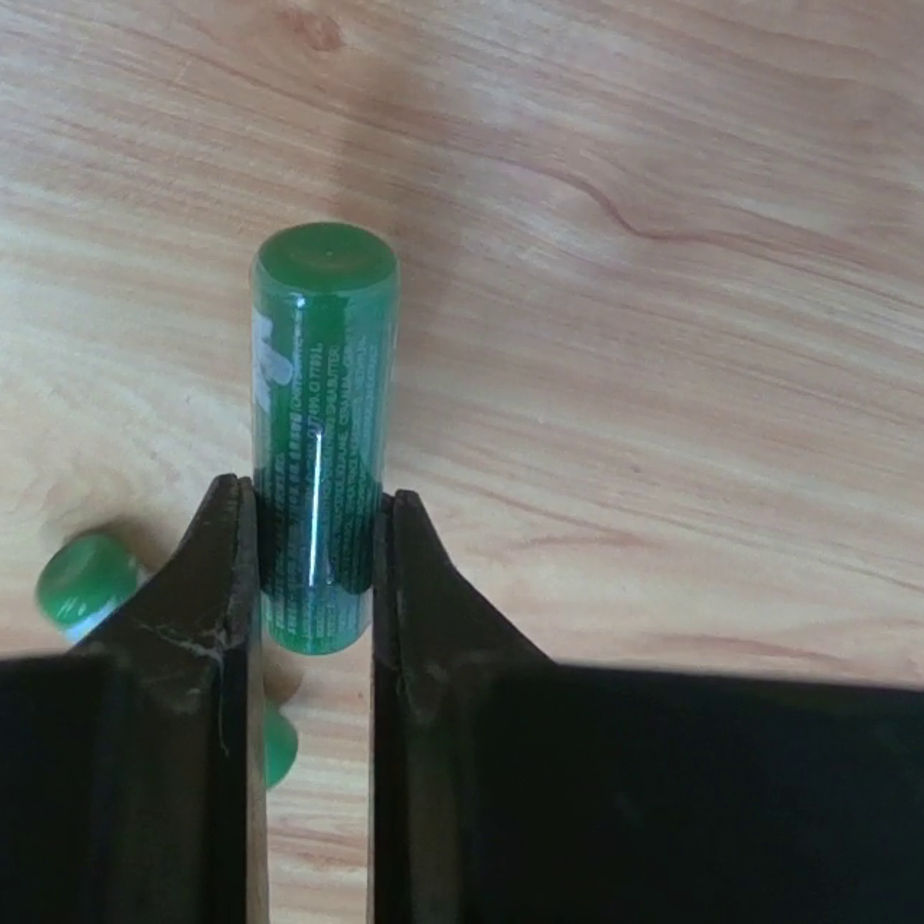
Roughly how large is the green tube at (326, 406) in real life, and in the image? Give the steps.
Actual size: about 5.6 cm
Endpoints: (326, 223), (326, 652)
Apparent size = 652 - 223 = 429 px
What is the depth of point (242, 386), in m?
0.161
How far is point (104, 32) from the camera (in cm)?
12.7
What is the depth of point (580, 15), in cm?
12.9
